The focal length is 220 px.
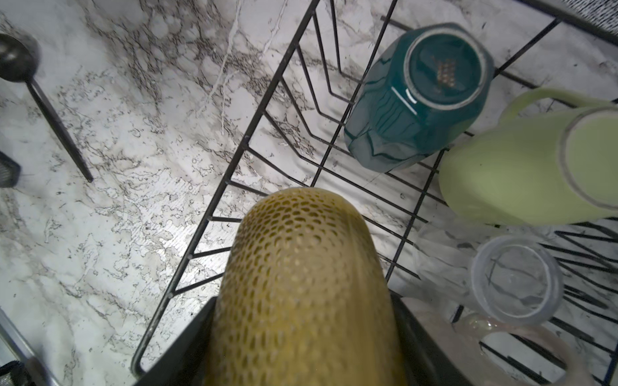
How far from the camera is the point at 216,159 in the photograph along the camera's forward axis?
0.877ft

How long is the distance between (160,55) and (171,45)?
0.02 m

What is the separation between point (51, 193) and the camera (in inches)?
10.47

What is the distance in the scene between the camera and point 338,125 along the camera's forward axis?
260 mm

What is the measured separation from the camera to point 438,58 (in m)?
0.13

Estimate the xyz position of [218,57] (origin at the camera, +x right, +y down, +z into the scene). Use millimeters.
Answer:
(-115, -162, 272)

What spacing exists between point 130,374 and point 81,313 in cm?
9.0

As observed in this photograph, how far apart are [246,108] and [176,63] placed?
109 millimetres

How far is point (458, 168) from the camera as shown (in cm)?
20.7

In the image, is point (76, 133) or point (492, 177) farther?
point (76, 133)

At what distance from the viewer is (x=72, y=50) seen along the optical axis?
0.896ft

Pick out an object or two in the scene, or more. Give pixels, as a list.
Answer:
- tumbler (302,284)

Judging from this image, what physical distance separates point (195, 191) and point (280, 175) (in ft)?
0.34

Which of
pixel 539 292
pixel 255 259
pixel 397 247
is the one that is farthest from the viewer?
pixel 397 247

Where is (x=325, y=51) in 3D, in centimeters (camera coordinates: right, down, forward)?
(2.0, -16.6, 27.2)

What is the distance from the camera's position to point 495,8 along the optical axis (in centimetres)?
27.2

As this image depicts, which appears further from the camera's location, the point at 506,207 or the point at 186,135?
the point at 186,135

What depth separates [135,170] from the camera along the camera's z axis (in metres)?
0.27
